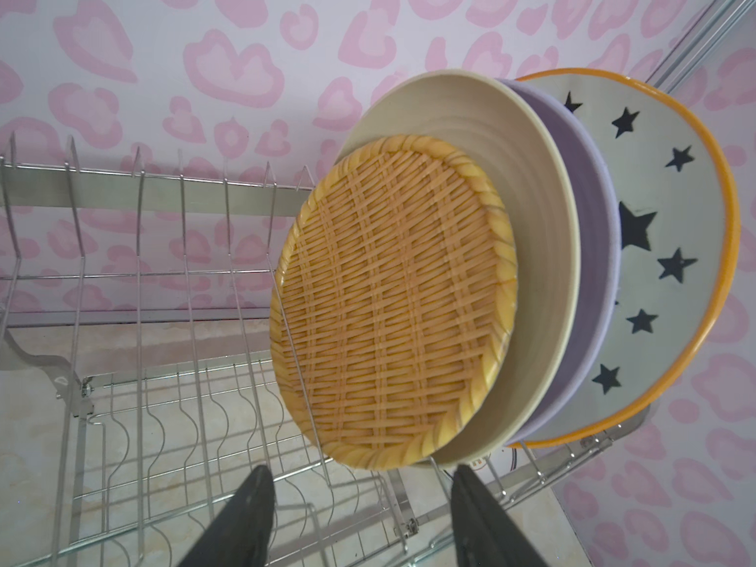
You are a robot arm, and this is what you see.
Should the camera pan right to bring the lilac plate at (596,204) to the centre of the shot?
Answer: yes
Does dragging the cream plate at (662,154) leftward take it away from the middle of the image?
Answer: no
